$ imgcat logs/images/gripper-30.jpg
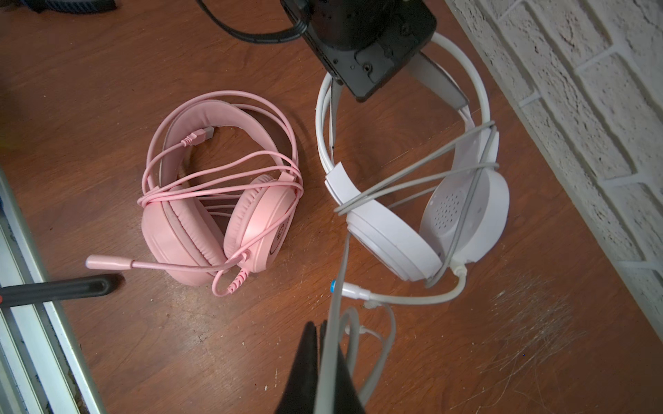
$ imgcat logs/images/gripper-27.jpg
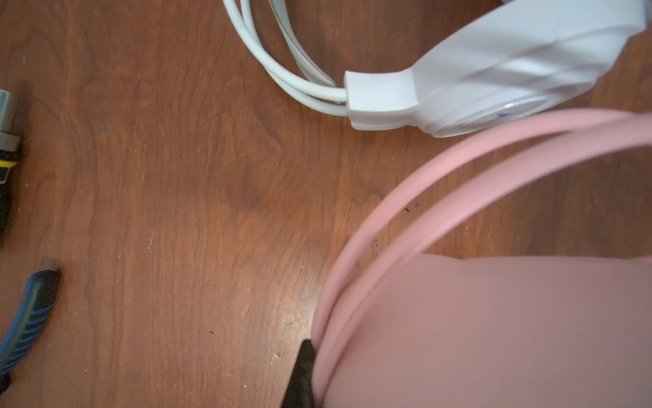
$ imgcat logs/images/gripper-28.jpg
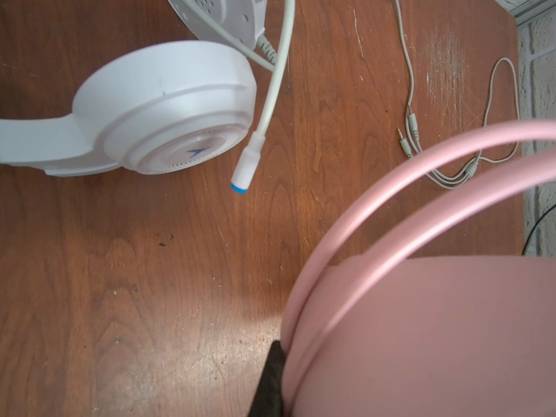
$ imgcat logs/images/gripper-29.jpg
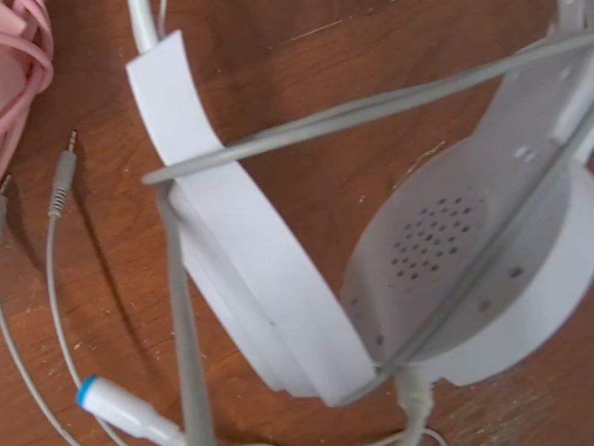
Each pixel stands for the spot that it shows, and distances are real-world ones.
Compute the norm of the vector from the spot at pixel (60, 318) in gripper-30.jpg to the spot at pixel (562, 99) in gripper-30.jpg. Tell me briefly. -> About 76.1 cm.
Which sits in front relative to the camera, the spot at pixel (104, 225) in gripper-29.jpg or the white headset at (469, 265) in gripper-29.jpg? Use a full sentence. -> The nearer one is the white headset at (469, 265) in gripper-29.jpg.
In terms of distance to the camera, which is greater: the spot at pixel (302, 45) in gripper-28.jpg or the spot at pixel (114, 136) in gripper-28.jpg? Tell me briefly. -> Probably the spot at pixel (302, 45) in gripper-28.jpg.
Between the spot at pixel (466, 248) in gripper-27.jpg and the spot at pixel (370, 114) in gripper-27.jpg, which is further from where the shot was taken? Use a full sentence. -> The spot at pixel (466, 248) in gripper-27.jpg is the farther one.
